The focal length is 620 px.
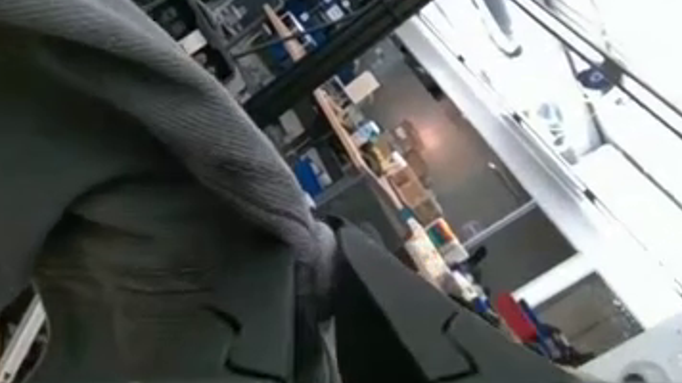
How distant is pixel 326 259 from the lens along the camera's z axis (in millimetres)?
104

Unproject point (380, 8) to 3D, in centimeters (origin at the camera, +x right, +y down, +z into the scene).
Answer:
(4.5, -21.8, 73.7)

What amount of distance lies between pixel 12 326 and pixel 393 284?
0.910 meters

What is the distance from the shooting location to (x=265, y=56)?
19.149 ft

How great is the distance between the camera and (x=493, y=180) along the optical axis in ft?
17.851

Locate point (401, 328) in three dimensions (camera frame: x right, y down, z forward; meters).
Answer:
(0.006, 0.015, 0.072)

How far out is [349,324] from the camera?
0.090 meters

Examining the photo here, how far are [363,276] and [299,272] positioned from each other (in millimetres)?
12

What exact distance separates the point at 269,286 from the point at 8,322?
3.008 feet

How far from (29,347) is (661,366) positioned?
8.761ft

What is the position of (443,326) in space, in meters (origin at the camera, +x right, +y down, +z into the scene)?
(0.011, 0.015, 0.074)

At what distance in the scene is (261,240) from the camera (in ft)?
0.368

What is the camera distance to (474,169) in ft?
17.842

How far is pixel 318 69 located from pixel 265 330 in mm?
705

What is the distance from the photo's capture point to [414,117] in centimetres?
542.8

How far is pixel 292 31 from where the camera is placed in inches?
223.81

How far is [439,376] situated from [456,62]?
18.696ft

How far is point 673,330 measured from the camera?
2.858 meters
